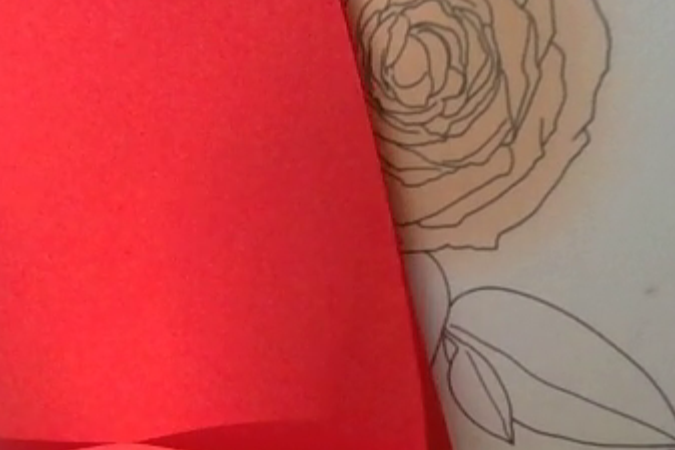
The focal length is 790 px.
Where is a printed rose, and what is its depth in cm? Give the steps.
Position in the image: (481, 37)
Opposite edges: (359, 59), (594, 0)
Size in pixels = sqrt((594 - 359)^2 + (59 - 0)^2) = 242 px
Physical size ≈ 2.4 cm
Depth = focal length * physical size / size in pixels = 790 * 2.4 / 242 = 7.8 cm
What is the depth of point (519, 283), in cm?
7.8
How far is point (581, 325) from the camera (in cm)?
7.5
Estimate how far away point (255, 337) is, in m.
0.097
